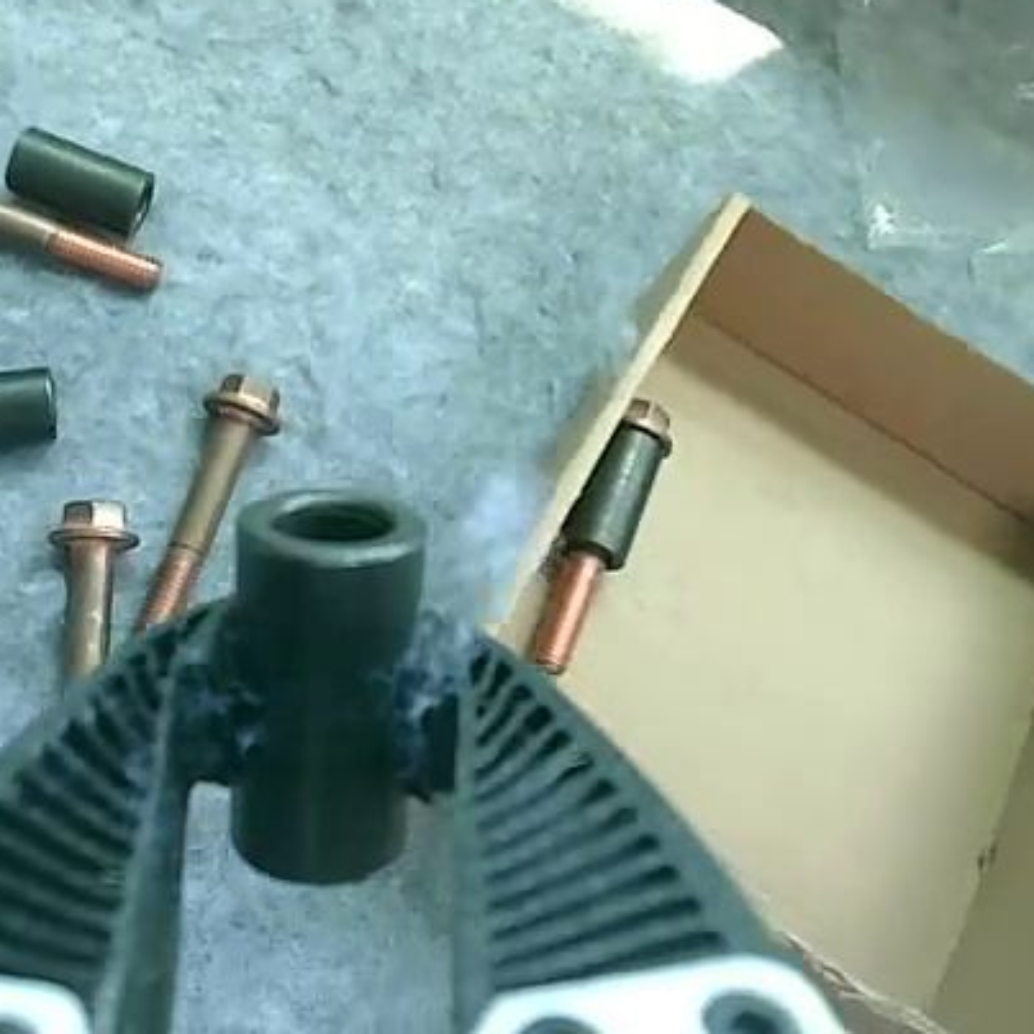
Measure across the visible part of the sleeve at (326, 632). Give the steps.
Physical span ≈ 3.8 cm
Opposite edges: (314, 884), (333, 489)
Apparent span = √((333 - 314)² + (884 - 489)²) = 395 px
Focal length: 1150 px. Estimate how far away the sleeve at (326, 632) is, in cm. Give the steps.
Distance = focal length · physical span / apparent span = 1150 · 3.8 / 395 = 11.1 cm
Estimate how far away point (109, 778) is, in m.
0.10
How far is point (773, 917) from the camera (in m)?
0.28
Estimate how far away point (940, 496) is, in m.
0.33
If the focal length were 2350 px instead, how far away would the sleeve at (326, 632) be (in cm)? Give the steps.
Distance = focal length · physical span / apparent span = 2350 · 3.8 / 395 = 22.6 cm
